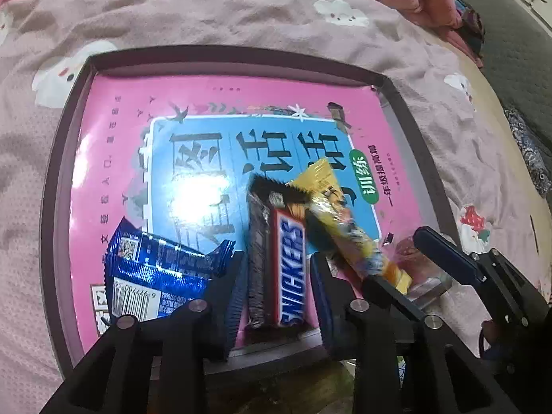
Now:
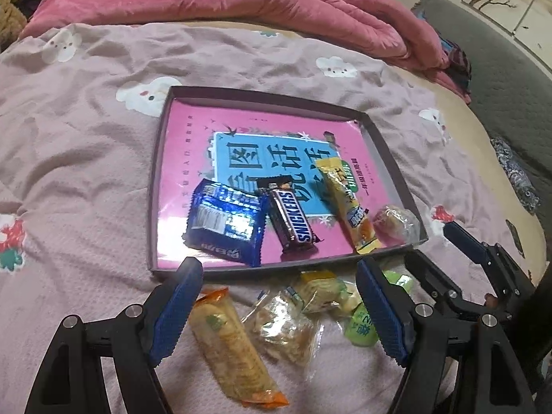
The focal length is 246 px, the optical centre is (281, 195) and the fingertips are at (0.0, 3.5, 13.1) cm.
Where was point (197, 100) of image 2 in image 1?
[130, 69]
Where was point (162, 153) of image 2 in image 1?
[70, 171]
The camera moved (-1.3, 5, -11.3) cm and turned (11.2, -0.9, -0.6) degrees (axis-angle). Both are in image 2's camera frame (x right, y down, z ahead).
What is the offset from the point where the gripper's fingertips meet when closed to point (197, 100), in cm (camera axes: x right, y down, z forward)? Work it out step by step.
In image 1: (130, 69)
Lens distortion: too large to triangulate
Depth by eye ≈ 28.7 cm
Right of the camera ≈ -10.9 cm
Down from the camera ≈ -12.4 cm
From the fingertips = (right, down, depth) − fingertips = (-10.9, -12.4, 28.7) − (0.0, 3.5, 13.1) = (-10.9, -15.9, 15.6) cm
Between the fingers? no
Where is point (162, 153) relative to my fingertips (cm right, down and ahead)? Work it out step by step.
In image 1: (70, 171)
Lens distortion: too large to triangulate
Depth by eye ≈ 23.3 cm
Right of the camera ≈ -12.5 cm
Down from the camera ≈ -4.4 cm
From the fingertips = (right, down, depth) − fingertips = (-12.5, -4.4, 23.3) − (0.0, 3.5, 13.1) = (-12.5, -7.9, 10.2) cm
Between the fingers? no
